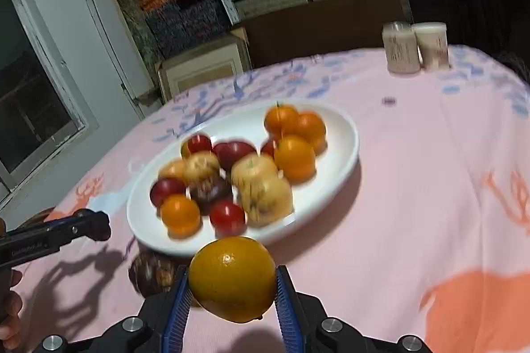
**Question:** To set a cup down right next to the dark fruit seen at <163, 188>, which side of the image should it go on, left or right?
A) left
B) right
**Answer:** A) left

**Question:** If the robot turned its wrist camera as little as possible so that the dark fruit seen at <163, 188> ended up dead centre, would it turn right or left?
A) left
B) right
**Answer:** A) left

